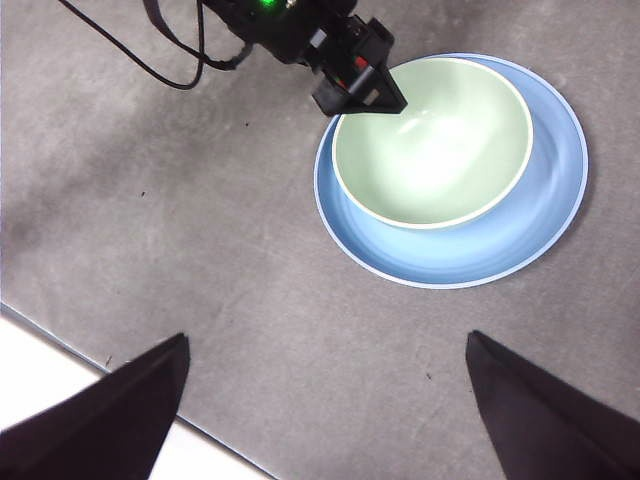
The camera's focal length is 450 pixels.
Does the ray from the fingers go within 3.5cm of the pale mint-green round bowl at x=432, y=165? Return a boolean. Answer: False
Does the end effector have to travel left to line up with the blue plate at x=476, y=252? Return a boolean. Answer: False
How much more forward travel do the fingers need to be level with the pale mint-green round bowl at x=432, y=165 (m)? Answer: Looks like 0.257m.
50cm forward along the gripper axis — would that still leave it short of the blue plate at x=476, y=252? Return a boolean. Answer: False
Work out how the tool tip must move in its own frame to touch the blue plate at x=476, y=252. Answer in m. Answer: The gripper should go 0.108m to the right, 0.057m down and 0.201m forward.
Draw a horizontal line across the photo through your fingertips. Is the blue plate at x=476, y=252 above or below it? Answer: In the photo, the blue plate at x=476, y=252 is above the fingertips.
